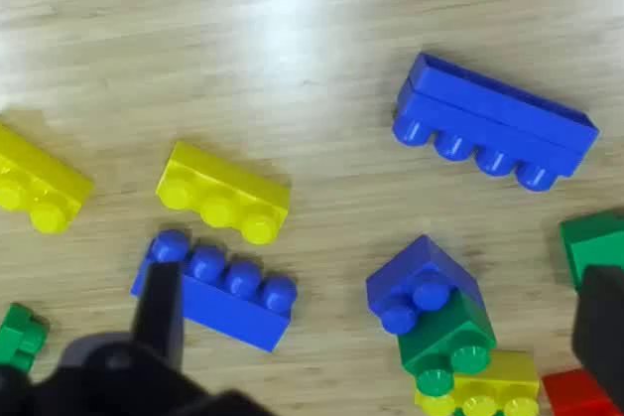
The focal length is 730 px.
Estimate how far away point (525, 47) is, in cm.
50.0
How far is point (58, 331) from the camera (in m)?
0.670
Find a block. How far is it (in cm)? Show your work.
Location: (495, 123)
Endpoints: (399, 92), (580, 162)
Size in pixels = √((580 − 399)² + (162 − 92)²) = 194 px
Real size ≈ 13.6 cm
Depth = focal length × real size / size in pixels = 730 × 13.6 / 194 = 51.2 cm
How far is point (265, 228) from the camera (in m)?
0.523
